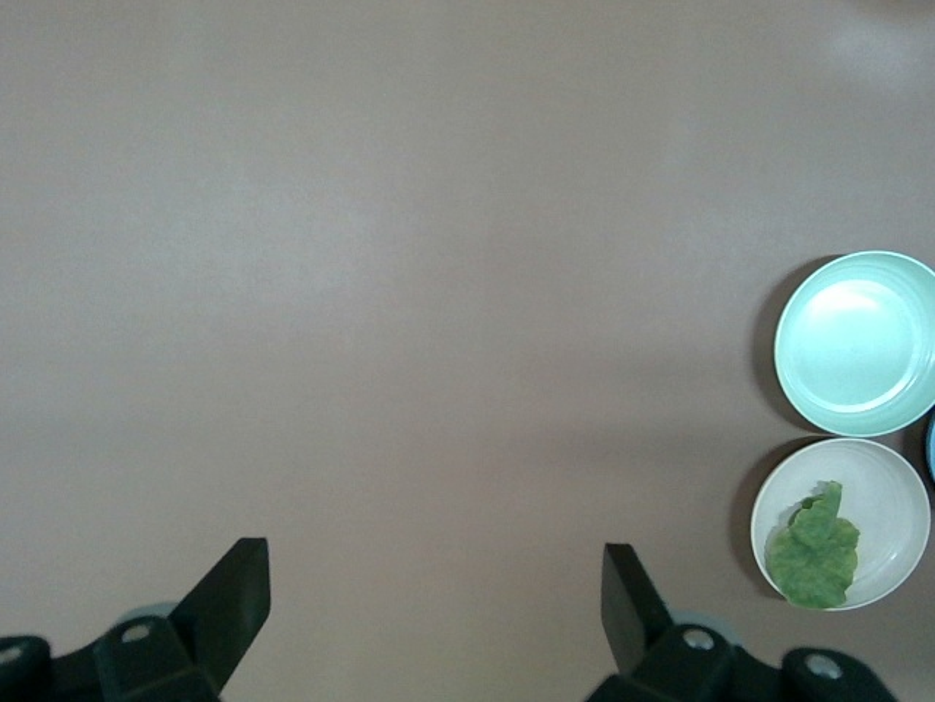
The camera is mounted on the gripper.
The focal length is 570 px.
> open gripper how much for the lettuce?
9.5 cm
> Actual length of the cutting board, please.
cutting board not visible
